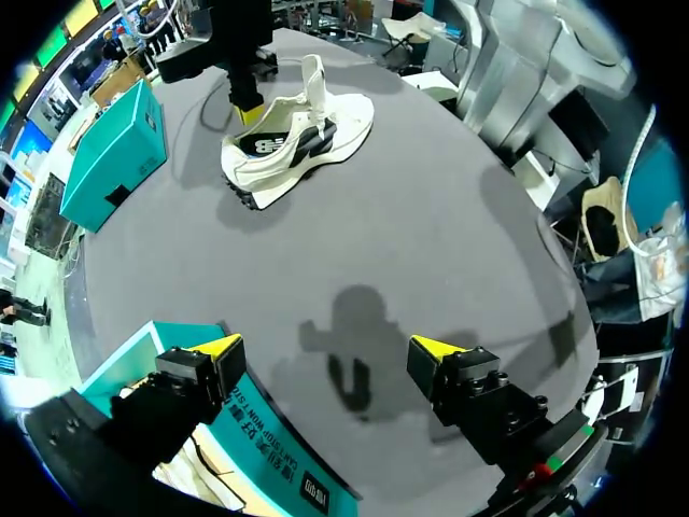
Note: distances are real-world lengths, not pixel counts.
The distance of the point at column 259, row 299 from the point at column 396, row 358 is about 202 mm.
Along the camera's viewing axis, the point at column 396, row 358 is 276 mm out.
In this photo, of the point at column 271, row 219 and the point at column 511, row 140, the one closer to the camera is the point at column 271, row 219.
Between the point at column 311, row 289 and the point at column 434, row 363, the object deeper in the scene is the point at column 311, row 289.
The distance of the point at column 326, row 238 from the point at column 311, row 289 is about 75 mm.
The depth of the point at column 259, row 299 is 299 mm.
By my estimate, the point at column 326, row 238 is 322 mm from the camera.
